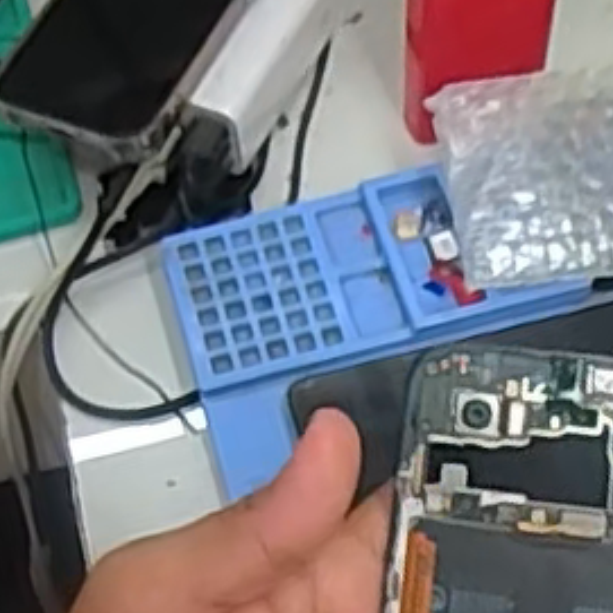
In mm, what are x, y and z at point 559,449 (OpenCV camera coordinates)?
(62, 35, 311)

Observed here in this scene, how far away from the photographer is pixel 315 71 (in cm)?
55.3

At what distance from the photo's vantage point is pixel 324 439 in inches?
11.50

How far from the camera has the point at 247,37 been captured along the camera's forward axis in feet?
1.71

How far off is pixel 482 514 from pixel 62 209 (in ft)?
0.88

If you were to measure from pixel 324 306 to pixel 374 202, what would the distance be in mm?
50

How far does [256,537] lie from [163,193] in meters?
0.26

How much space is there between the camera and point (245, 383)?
0.46 metres

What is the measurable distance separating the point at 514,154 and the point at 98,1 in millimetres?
218

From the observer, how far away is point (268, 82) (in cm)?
52.8

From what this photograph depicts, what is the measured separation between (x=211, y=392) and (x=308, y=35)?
0.17m

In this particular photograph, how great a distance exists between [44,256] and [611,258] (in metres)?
0.22

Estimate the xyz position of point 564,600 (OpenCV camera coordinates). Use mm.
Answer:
(63, 72, 308)

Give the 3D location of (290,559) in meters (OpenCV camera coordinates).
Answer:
(-0.004, 0.059, 0.292)

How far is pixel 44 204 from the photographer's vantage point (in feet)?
1.70

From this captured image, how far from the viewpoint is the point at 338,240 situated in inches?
19.46

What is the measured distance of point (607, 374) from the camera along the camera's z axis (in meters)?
0.31

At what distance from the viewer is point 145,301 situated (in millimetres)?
496
